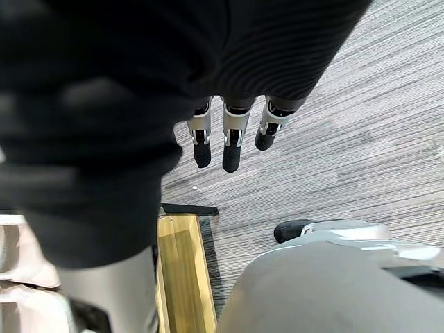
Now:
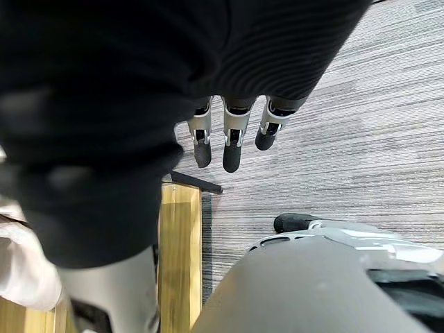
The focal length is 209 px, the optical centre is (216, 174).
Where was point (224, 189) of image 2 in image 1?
[220, 209]
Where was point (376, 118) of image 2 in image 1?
[346, 116]
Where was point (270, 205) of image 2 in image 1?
[267, 216]
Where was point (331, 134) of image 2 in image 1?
[308, 139]
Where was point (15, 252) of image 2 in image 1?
[21, 312]
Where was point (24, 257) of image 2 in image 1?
[29, 316]
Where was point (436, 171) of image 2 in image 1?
[414, 155]
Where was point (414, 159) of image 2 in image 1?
[392, 147]
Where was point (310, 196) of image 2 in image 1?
[303, 201]
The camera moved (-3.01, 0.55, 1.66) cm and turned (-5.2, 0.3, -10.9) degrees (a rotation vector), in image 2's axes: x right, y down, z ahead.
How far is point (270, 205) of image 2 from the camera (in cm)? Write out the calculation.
Match in image 1: (267, 216)
Lens distortion: small
Without the rotation = (267, 216) rotated by (5.2, -0.3, 10.9) degrees = (258, 205)
Disparity in x = 258 - 270 = -12 px
Pixels from centre = 258 - 216 = 42 px
Depth = (focal length * move right - pixels from centre * move ahead) / disparity = (209 * (-3.01) - 42 * 1.66) / (-12) = (-629.09 - 69.72) / (-12) = -698.81 / (-12) = 58.2 cm
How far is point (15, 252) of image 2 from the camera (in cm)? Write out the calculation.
Match in image 1: (21, 312)
Lens distortion: too large to triangulate
Depth ≈ 27.1 cm
